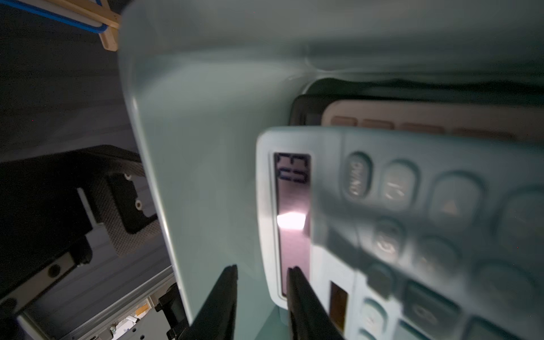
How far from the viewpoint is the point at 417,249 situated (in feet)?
0.230

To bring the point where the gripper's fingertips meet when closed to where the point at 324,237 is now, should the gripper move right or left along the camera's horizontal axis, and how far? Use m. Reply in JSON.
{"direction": "right", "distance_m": 0.030}

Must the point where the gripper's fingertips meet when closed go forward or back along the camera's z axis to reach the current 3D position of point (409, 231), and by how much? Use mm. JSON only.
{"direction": "back", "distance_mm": 25}

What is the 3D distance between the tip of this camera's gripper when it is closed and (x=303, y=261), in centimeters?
2.6

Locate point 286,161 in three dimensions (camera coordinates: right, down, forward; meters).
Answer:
(0.011, -0.002, 0.092)

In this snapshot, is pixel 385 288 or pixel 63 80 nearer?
pixel 385 288

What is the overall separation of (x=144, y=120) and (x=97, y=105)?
1.533 ft

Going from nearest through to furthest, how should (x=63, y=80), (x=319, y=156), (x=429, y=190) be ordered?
(x=429, y=190) → (x=319, y=156) → (x=63, y=80)

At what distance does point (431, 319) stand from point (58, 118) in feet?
1.842

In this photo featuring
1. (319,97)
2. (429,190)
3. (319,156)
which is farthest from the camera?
(319,97)

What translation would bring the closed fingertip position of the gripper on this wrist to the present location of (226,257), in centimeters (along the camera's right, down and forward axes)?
(-2.7, 0.9, 3.9)

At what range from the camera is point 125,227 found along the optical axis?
0.391ft

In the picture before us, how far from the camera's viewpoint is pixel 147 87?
0.198 ft

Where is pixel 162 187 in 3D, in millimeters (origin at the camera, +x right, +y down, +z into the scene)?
(-44, 8, 83)

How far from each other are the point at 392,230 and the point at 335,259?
0.108ft

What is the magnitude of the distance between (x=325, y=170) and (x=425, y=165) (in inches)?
1.35

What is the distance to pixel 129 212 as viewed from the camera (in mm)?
123

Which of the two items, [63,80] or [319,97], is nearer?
[319,97]

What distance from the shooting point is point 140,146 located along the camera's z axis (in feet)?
0.228

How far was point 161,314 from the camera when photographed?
344 mm

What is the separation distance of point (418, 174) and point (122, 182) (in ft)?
0.496

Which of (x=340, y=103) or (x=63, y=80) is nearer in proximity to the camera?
(x=340, y=103)

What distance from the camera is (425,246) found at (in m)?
0.068

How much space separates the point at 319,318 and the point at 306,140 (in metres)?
0.062

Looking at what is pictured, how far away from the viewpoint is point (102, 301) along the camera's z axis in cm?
54.7

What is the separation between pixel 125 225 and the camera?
11.9 cm

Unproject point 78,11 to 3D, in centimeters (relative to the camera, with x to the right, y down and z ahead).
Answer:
(-22.8, -17.8, 23.4)
